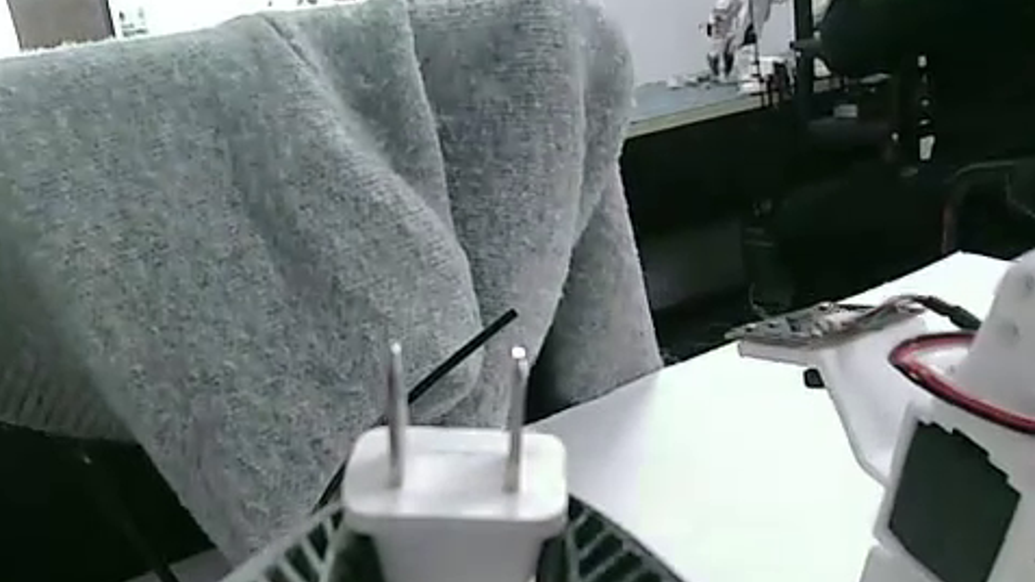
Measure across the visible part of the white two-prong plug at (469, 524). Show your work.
True size ≈ 2.5 cm
Edges: (345, 478), (538, 550)
Size in pixels = √((538 − 345)² + (550 − 478)²) = 206 px
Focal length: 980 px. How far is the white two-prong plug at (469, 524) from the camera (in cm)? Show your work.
Distance from the camera = focal length × true size ÷ size in pixels = 980 × 2.5 ÷ 206 = 11.9 cm
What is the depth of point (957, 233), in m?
1.648
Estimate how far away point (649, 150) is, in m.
2.023
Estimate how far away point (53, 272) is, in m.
0.371
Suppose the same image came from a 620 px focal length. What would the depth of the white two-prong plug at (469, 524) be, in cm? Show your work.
Distance from the camera = focal length × true size ÷ size in pixels = 620 × 2.5 ÷ 206 = 7.5 cm
